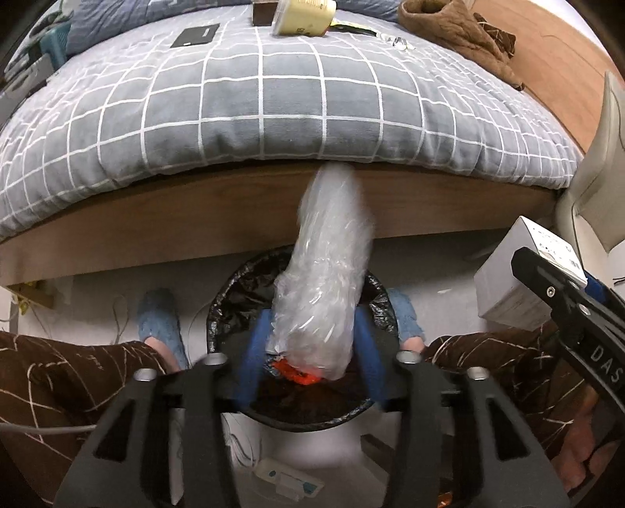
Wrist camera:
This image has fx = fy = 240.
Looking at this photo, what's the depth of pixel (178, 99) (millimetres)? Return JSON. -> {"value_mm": 138}
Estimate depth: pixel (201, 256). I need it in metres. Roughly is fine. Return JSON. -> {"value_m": 0.35}
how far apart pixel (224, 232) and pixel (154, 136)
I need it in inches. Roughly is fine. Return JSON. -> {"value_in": 7}
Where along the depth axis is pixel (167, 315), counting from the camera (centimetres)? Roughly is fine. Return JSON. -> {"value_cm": 49}
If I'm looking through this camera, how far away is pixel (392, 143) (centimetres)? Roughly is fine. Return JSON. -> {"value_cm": 19}
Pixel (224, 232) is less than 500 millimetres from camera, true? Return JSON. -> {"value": true}
